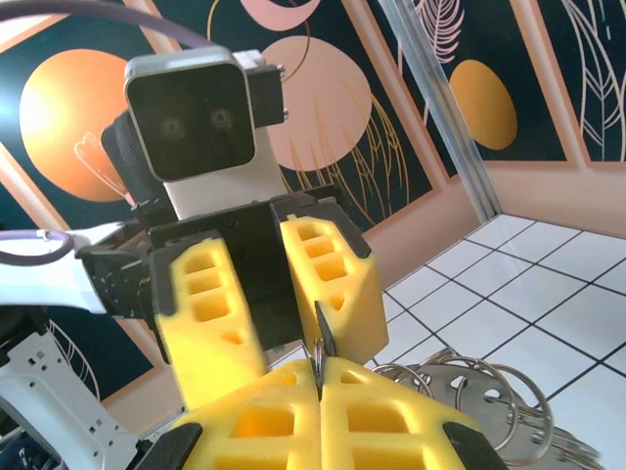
Going straight from the surface at x=452, y=309 to the surface at x=25, y=128 covers 30.9 inches.
The camera's distance to the surface at x=25, y=128 is greater than its distance to the surface at x=564, y=110 by 4.0 inches.
In this photo, of the surface at x=452, y=309 and the surface at x=194, y=233, the more distant one is the surface at x=452, y=309.
